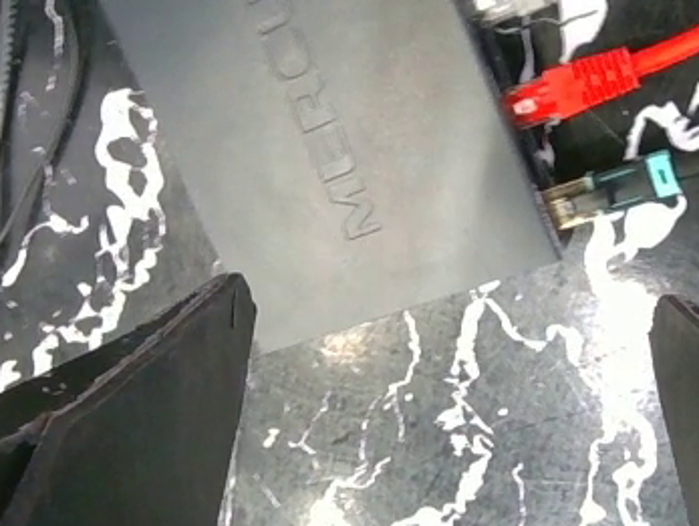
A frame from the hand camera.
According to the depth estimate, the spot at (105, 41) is 268 millimeters from the camera.
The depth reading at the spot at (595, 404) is 238 millimeters.
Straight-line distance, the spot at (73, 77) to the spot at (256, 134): 88 millimeters.
